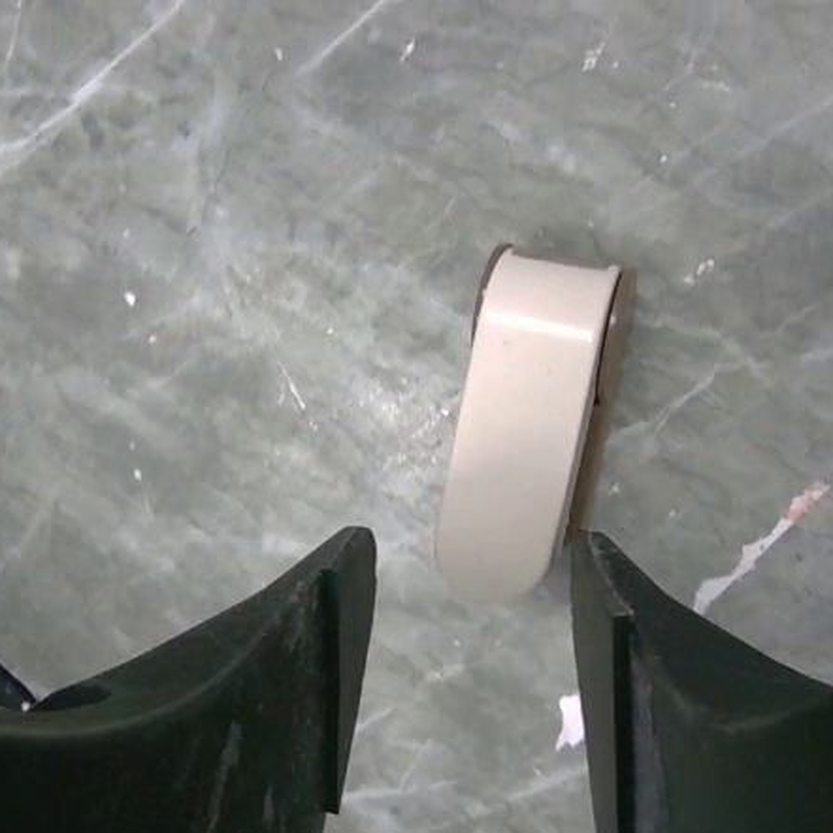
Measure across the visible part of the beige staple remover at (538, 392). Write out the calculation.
Physical size ≈ 6.2 cm
Edges: (501, 601), (562, 265)
Size in pixels = sqrt((562 - 501)^2 + (601 - 265)^2) = 341 px
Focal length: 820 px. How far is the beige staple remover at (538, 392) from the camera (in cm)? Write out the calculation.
Depth = focal length * physical size / size in pixels = 820 * 6.2 / 341 = 14.9 cm
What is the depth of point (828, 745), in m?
0.036
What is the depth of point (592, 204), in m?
0.168
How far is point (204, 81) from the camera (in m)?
0.181
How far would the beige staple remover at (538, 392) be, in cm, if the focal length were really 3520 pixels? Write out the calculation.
Depth = focal length * physical size / size in pixels = 3520 * 6.2 / 341 = 64.0 cm
